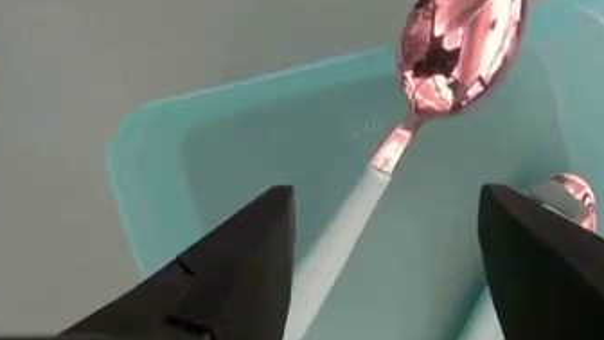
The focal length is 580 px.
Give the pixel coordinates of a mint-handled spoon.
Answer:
(414, 112)

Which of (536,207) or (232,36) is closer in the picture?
(536,207)

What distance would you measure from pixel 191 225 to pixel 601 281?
206mm

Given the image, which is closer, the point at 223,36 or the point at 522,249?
the point at 522,249

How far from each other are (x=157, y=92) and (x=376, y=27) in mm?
98

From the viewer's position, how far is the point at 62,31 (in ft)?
0.825

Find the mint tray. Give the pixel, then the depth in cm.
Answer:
(601, 105), 25.0 cm

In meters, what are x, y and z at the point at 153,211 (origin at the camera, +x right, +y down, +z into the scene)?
(-0.062, 0.017, 0.257)

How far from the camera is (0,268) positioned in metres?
0.261

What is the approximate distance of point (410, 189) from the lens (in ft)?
0.835

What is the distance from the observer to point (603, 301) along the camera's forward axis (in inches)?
2.62

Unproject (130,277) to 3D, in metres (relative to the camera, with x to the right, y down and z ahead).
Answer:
(-0.072, 0.045, 0.260)

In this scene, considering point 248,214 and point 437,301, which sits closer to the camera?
point 248,214

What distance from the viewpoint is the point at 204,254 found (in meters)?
0.079

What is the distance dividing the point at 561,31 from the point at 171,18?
0.170 metres

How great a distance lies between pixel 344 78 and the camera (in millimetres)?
251

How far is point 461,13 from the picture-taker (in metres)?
0.179

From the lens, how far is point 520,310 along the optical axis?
0.293 ft
